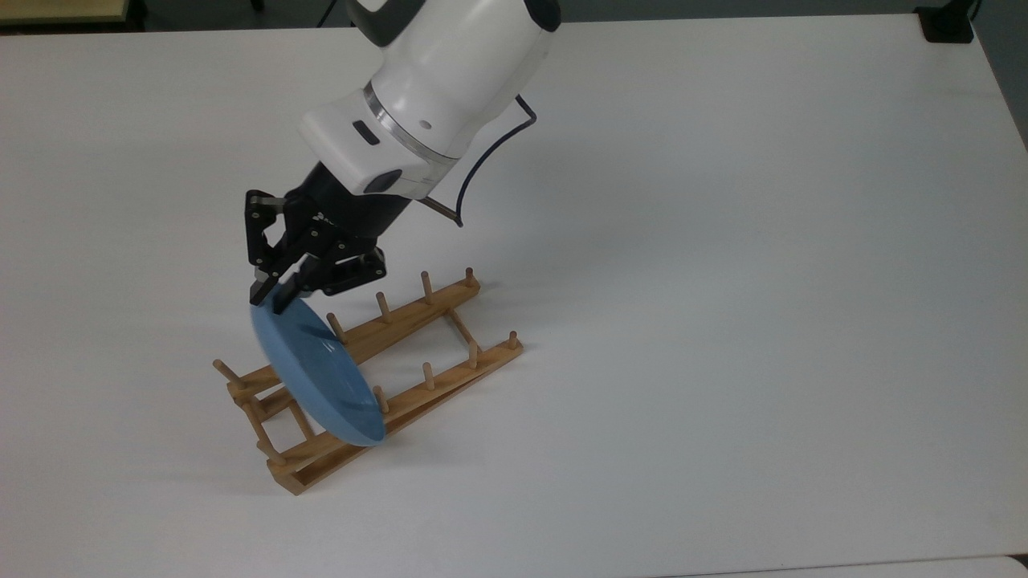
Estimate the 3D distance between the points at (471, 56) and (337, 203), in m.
0.154
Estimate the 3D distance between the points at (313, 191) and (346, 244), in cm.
5.6
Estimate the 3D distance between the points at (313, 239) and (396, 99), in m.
0.145
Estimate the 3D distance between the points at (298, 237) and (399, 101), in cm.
15.2
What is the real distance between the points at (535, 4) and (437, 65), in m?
0.076
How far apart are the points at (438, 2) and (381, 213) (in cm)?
16.2
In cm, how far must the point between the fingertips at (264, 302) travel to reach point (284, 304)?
2.2
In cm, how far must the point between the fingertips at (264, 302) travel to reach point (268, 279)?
3.6
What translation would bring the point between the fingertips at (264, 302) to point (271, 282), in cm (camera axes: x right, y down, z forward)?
1.6, -1.8, -2.8
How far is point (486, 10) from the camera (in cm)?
46.4
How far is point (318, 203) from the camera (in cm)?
54.9
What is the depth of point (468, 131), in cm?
52.5
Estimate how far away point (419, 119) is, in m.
0.501
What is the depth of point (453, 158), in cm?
53.6
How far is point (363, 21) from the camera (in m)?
0.527
